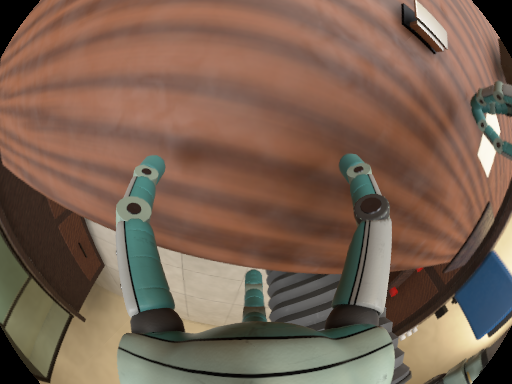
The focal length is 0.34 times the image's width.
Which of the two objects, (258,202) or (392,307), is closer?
(258,202)

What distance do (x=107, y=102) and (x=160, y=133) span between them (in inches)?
2.84

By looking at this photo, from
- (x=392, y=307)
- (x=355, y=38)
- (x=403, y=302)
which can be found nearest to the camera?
(x=355, y=38)

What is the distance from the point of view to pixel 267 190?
0.154 meters

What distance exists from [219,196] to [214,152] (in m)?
0.041

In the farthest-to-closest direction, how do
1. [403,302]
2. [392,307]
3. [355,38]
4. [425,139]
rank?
[392,307]
[403,302]
[425,139]
[355,38]

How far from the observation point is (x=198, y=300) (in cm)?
188.2

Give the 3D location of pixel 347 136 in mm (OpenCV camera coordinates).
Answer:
(79, -48, 131)

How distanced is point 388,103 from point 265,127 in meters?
0.121

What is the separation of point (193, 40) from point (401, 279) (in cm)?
234.0

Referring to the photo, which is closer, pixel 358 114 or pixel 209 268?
pixel 358 114

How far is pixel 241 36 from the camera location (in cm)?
9.2

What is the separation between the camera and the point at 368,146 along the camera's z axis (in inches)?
5.29

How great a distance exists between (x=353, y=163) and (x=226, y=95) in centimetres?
10.2

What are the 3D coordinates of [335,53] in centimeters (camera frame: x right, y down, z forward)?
(6.3, -11.0, 9.7)

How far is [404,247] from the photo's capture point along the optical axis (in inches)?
8.35

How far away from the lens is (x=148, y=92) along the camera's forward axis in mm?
108

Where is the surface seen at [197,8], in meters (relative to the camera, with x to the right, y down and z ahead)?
(-0.046, -0.144, 0.076)

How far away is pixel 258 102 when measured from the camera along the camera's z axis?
0.389 feet

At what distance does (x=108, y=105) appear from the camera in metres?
0.108

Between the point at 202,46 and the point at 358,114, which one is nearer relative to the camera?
the point at 202,46

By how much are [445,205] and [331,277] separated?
0.313m

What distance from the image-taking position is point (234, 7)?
0.256ft
